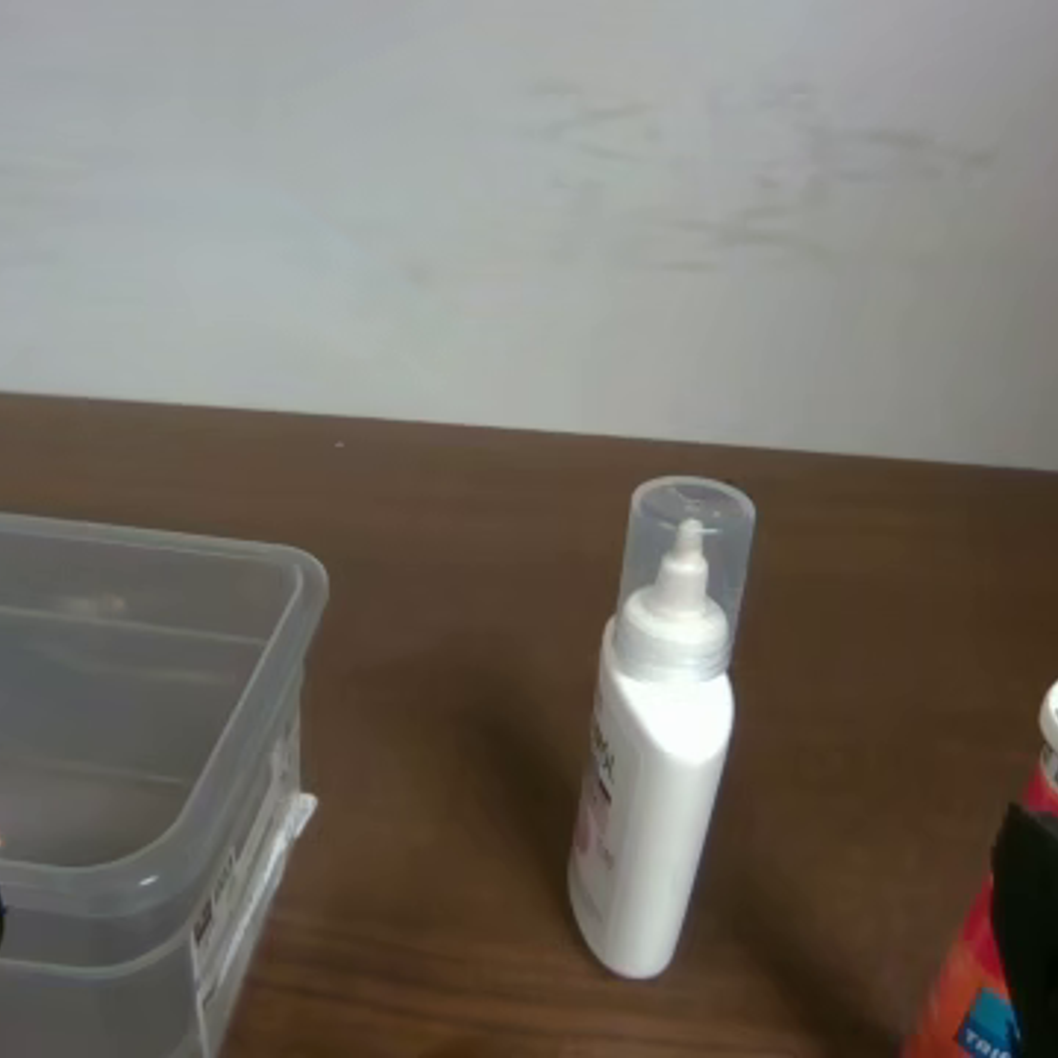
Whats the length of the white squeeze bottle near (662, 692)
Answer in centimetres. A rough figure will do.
It's 14 cm long.

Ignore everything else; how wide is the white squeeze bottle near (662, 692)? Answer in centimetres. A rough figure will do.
3 cm or so.

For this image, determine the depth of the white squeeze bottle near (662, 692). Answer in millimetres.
Approximately 237 mm.

